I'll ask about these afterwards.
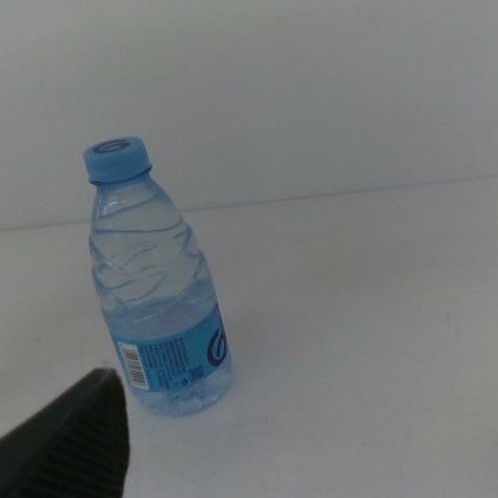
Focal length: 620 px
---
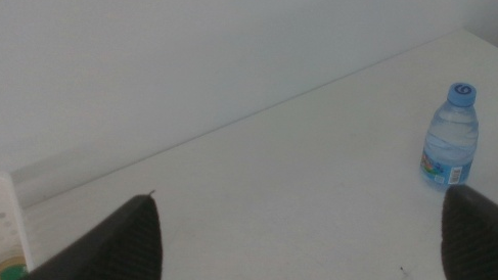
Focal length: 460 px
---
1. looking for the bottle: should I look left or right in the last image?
Right.
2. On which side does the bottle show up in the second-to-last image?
Left.
